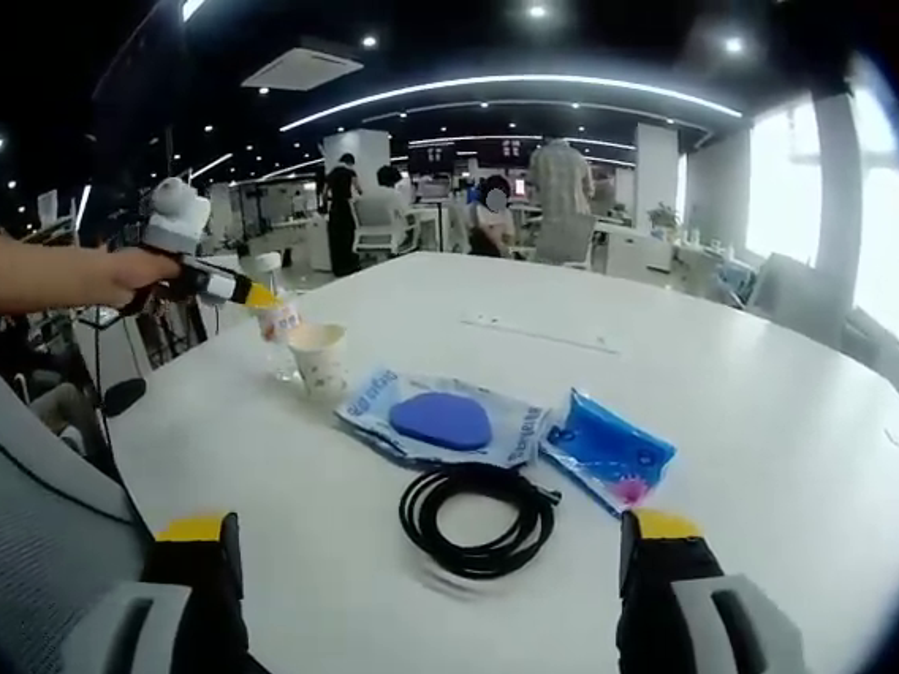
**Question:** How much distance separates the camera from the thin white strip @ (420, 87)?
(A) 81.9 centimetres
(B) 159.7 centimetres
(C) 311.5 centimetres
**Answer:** C

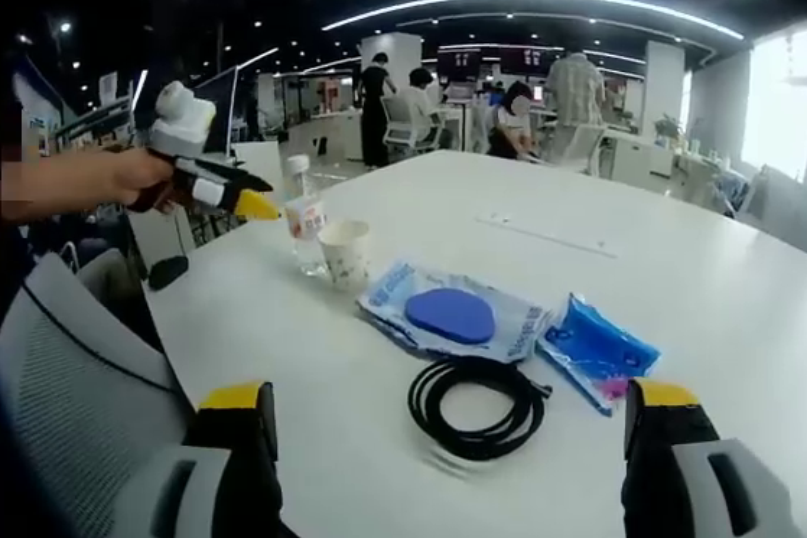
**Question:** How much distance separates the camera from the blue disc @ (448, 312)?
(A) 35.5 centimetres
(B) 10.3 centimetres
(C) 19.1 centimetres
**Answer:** A

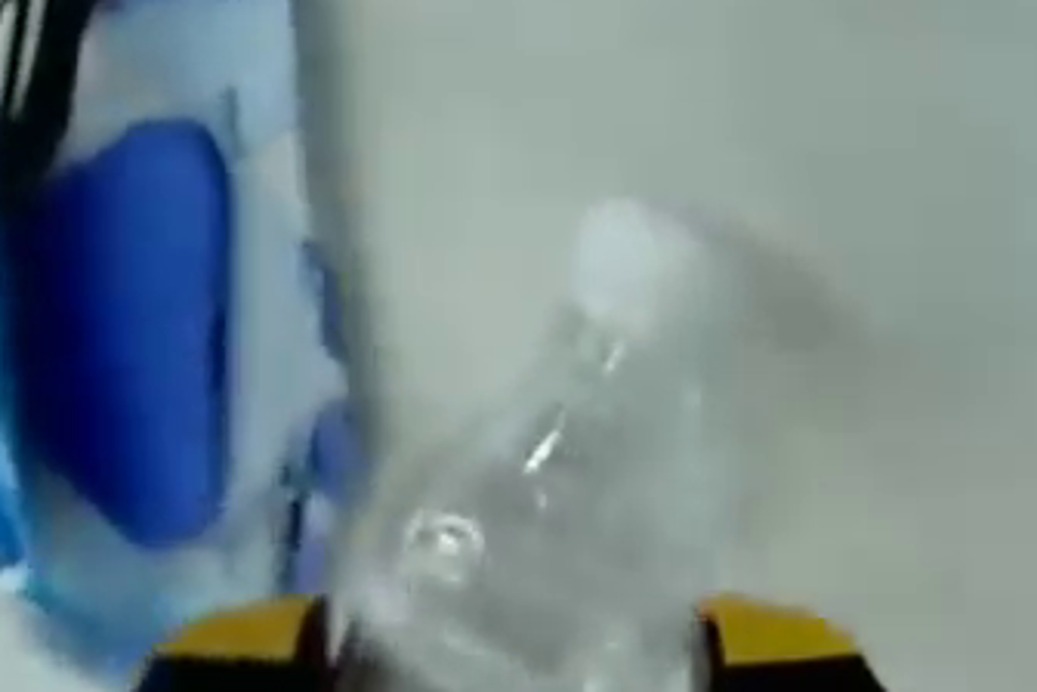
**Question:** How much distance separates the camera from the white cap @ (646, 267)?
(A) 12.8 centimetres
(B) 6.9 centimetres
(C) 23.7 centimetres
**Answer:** A

